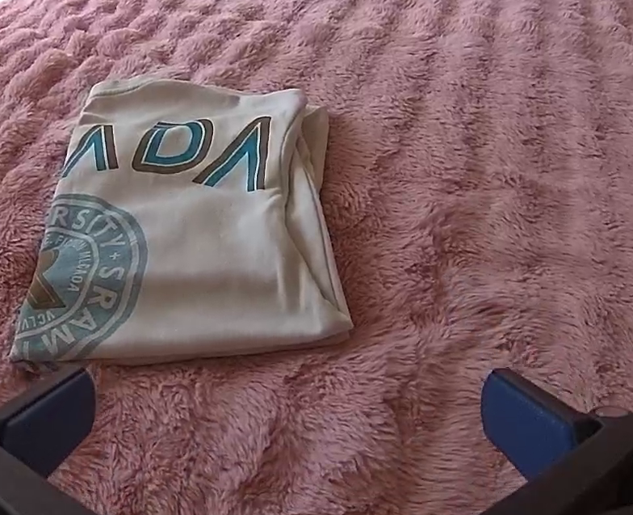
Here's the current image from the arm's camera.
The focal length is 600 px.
Distance from the spot at pixel (245, 509) to the spot at pixel (432, 265), in inches? Answer in a sentence.

A straight line from the spot at pixel (432, 265) to the spot at pixel (245, 509) would be 8.6 inches long.

Which of these two is further from the camera: the spot at pixel (245, 509), the spot at pixel (68, 179)? Answer in a sentence.

Between the spot at pixel (245, 509) and the spot at pixel (68, 179), the one lying at greater depth is the spot at pixel (68, 179).

Between the spot at pixel (170, 237) and the spot at pixel (184, 170), how far is it, in inches? Answer in a sentence.

A straight line from the spot at pixel (184, 170) to the spot at pixel (170, 237) would be 3.2 inches long.

Can you tell if the spot at pixel (63, 311) is more than 9.3 inches away from the camera?

yep

For this image, determine the depth of the spot at pixel (339, 334). Use inches. Answer in a sentence.

The distance from the camera to the spot at pixel (339, 334) comes out to 15.4 inches.

At what distance from the camera does the spot at pixel (170, 237) appear, in inches? Answer in a sentence.

Along the camera's viewing axis, the spot at pixel (170, 237) is 17.5 inches out.

